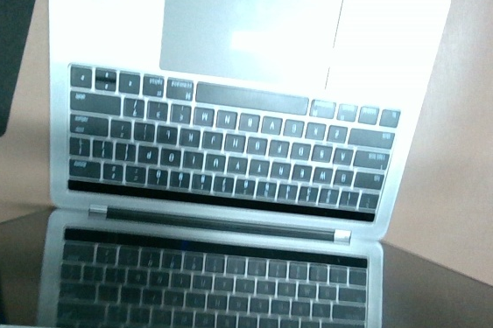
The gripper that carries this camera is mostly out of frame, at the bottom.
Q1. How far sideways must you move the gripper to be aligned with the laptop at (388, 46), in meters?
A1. 0.148 m to the right.

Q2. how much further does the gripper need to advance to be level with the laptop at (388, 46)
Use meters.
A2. 0.120 m.

